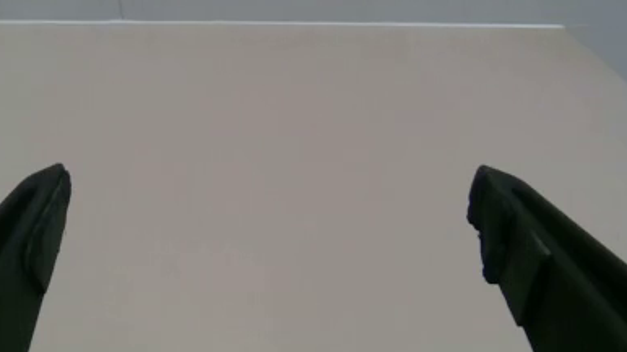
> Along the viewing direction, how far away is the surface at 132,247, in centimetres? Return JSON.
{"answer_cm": 38.8}
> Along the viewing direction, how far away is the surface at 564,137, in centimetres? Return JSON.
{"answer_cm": 56.1}
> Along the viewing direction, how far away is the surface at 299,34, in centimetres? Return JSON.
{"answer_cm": 69.1}
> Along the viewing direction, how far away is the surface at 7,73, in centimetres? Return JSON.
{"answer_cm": 56.4}
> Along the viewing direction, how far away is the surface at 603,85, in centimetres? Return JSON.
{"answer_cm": 65.4}
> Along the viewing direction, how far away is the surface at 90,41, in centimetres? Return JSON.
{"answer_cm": 63.6}
